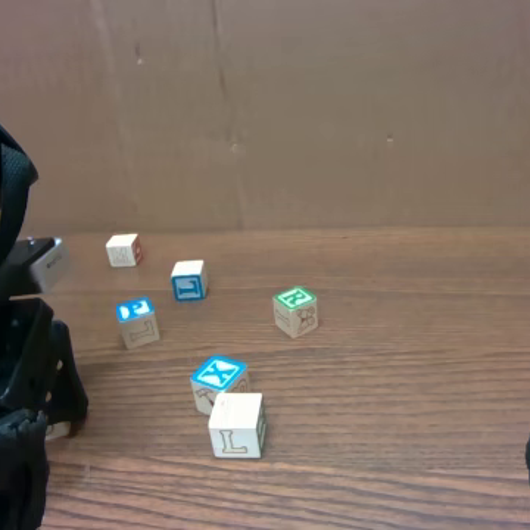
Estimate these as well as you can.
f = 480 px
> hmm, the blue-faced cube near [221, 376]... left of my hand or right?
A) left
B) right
A
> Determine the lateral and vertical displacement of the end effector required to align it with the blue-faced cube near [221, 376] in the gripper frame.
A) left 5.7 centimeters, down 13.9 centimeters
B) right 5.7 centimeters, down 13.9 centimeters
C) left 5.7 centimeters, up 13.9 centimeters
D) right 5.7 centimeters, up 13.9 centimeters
A
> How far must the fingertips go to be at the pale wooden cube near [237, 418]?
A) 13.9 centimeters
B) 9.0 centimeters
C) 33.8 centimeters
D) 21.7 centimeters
D
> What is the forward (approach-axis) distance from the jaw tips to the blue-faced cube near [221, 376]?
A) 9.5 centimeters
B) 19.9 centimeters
B
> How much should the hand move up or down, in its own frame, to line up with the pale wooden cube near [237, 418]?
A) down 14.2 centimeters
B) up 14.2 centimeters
A
